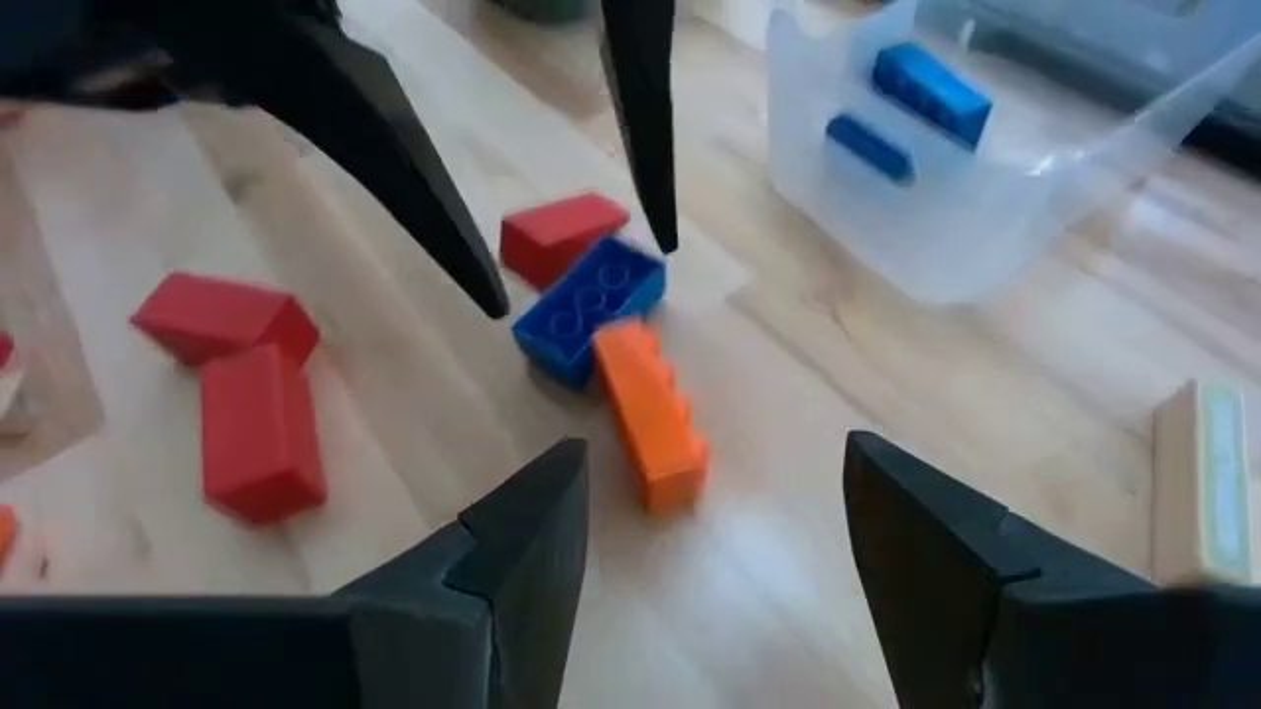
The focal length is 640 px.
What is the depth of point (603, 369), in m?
0.235
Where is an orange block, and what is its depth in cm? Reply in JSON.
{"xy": [666, 450], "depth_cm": 21.4}
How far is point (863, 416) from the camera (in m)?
0.250
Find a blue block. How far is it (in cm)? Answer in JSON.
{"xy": [611, 288], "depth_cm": 26.8}
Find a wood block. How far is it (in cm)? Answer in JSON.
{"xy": [1202, 518], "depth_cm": 20.8}
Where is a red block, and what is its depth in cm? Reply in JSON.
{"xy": [261, 446], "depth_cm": 22.3}
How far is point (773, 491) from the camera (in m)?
0.236
